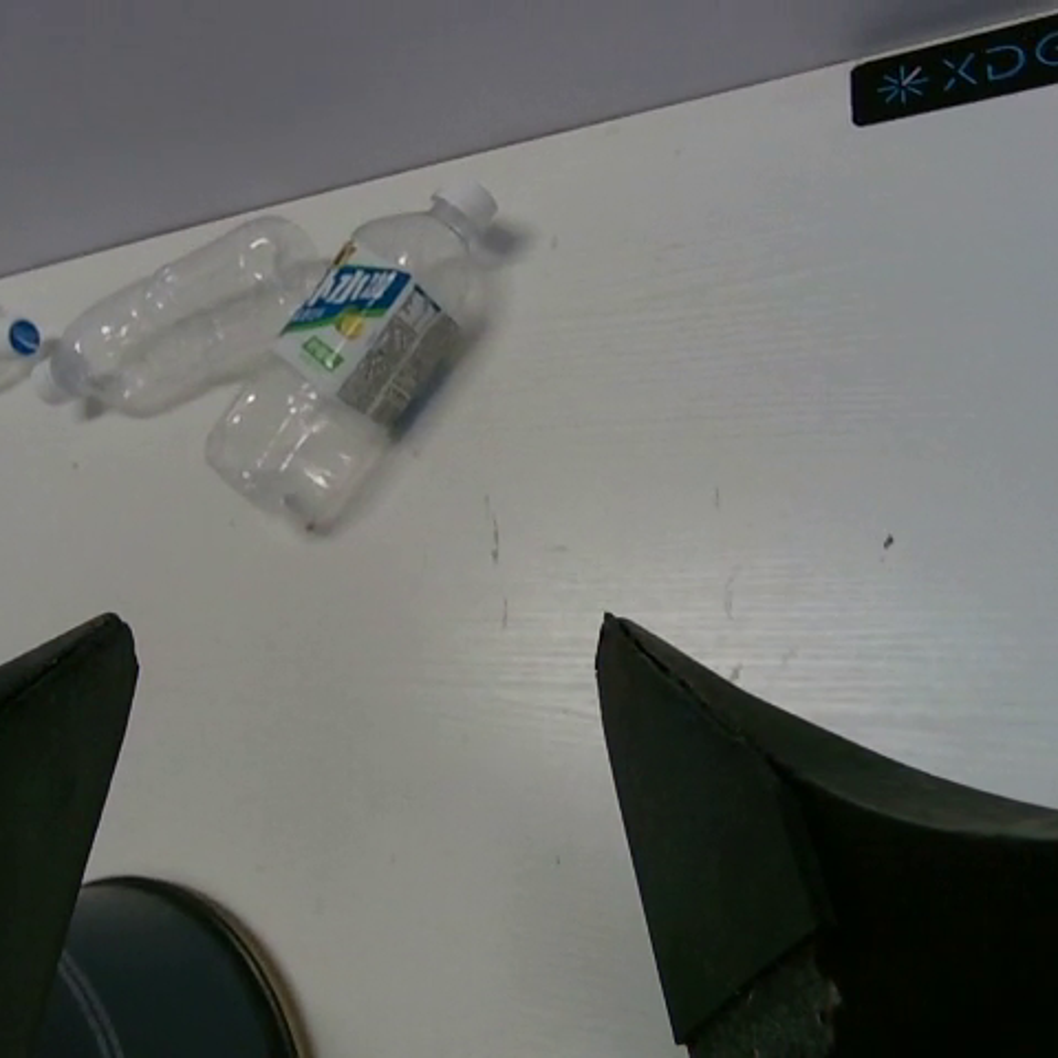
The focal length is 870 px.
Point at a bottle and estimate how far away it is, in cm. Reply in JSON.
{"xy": [369, 342], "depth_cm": 41.7}
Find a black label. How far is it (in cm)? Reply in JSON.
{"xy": [1050, 49], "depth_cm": 35.9}
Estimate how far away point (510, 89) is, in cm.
43.9
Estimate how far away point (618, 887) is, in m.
0.360
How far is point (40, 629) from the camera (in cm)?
56.7
